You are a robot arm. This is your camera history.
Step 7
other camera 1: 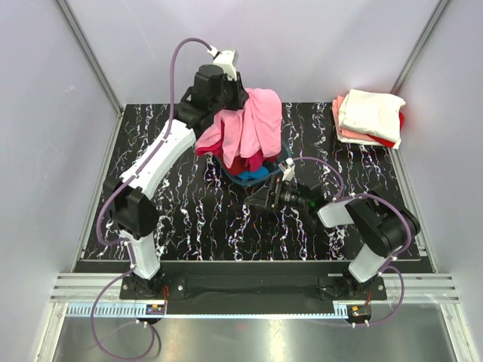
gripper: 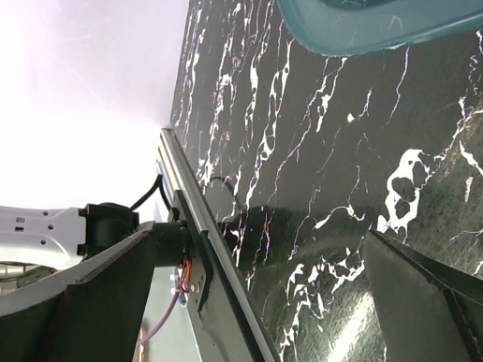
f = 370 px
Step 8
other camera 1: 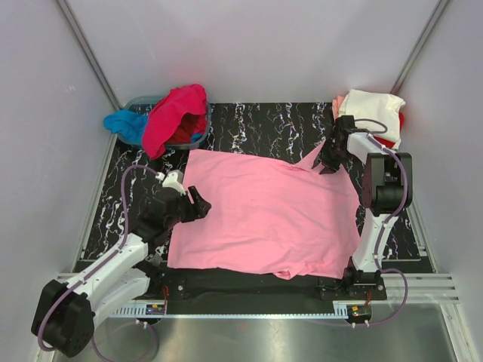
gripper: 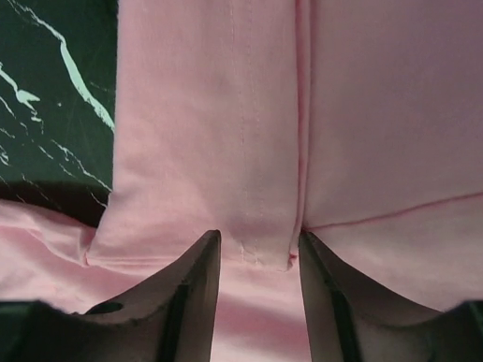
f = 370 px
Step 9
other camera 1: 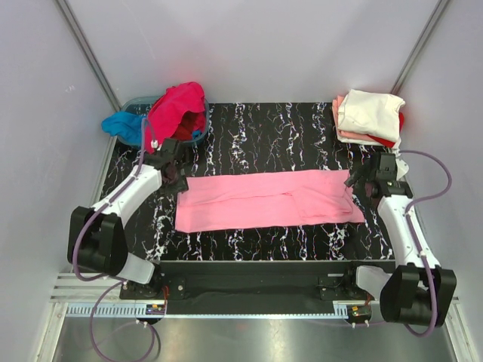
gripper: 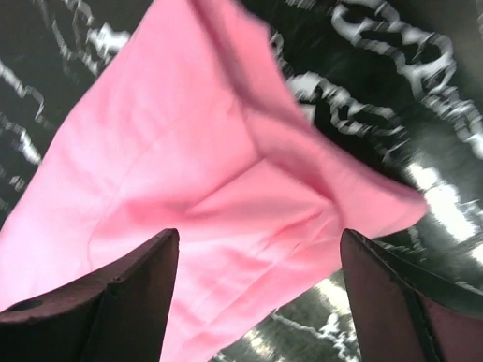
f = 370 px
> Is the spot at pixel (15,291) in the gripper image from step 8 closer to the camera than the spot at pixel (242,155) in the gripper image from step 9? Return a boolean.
false
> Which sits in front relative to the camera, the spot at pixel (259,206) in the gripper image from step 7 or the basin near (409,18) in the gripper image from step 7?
basin near (409,18) in the gripper image from step 7
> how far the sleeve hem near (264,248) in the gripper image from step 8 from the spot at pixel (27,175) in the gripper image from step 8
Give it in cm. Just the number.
14
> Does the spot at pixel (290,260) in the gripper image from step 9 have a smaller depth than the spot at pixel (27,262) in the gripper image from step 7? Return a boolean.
true
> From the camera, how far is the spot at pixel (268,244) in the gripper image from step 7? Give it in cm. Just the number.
32
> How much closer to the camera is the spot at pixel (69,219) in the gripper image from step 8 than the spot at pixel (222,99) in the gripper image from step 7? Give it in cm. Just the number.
24
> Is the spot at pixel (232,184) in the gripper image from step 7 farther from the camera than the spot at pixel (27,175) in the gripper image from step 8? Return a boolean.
true
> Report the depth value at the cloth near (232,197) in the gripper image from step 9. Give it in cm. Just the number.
24
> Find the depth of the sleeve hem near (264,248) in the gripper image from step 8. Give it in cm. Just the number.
15
